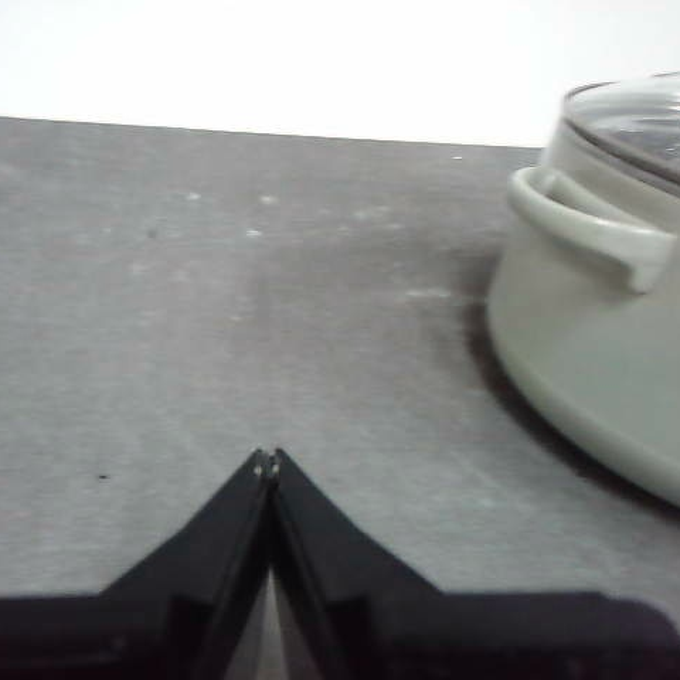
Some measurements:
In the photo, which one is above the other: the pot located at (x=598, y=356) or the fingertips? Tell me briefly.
In the photo, the pot located at (x=598, y=356) is above the fingertips.
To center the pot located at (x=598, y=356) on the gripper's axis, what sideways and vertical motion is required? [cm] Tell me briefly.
Shift 13.7 centimetres right and 2.8 centimetres down.
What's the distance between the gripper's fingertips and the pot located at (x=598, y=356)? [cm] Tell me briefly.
Around 19.3 centimetres, I'd say.
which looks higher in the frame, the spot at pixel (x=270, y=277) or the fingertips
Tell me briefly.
The spot at pixel (x=270, y=277) is higher in the frame.
